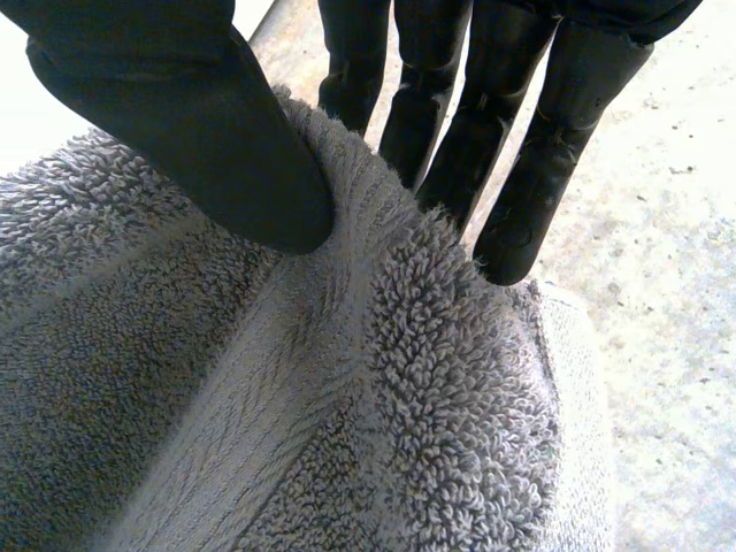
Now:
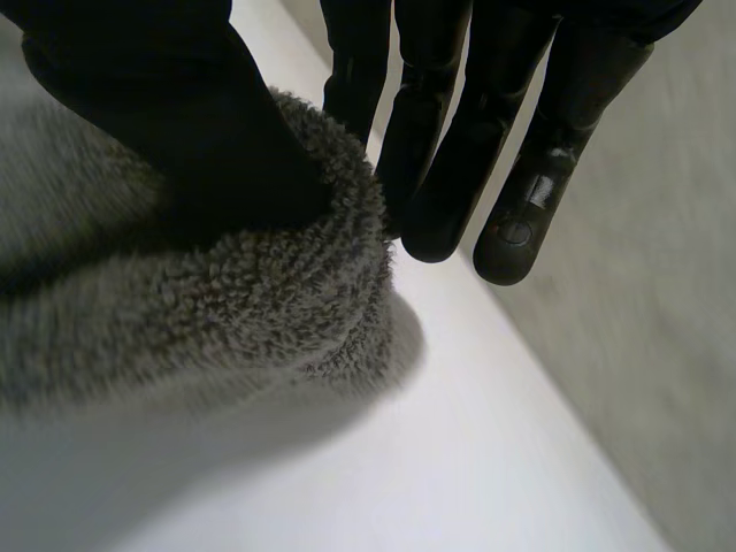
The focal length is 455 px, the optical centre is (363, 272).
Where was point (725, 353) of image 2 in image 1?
[643, 528]
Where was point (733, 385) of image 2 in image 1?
out of view
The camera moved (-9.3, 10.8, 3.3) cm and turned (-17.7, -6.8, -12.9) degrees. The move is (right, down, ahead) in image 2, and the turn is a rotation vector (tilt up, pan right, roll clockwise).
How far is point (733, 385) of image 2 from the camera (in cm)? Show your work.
Same point in image 1: out of view, so can't triangulate
Depth by eye ≈ 52.7 cm
